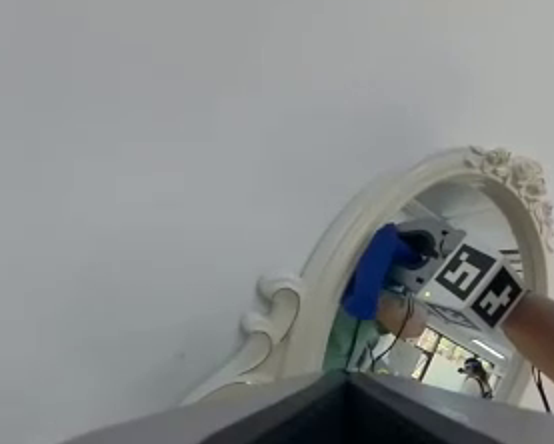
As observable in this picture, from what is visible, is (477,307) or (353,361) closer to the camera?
(477,307)

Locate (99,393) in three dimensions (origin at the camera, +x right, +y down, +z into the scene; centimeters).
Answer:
(-23.7, 21.5, 34.7)

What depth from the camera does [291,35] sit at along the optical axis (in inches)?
16.87

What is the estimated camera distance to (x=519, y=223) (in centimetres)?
48.4

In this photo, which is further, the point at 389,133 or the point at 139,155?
the point at 389,133

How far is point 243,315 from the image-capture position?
1.263 feet

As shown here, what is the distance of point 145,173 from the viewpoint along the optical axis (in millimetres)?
379

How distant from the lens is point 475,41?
514 mm

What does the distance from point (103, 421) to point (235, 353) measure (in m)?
0.203

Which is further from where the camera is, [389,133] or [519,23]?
[519,23]

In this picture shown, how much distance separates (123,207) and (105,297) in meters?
0.112

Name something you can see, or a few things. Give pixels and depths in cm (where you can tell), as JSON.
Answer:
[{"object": "mirror", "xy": [441, 363]}, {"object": "cloth", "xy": [371, 273], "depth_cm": 35.9}]

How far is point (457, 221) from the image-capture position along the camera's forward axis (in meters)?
0.479

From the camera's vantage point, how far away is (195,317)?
37.5 centimetres

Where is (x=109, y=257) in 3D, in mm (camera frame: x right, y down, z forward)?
(-209, 42, 365)

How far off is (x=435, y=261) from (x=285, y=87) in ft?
1.037

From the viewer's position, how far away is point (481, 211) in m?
0.491

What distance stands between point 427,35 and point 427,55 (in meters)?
0.052
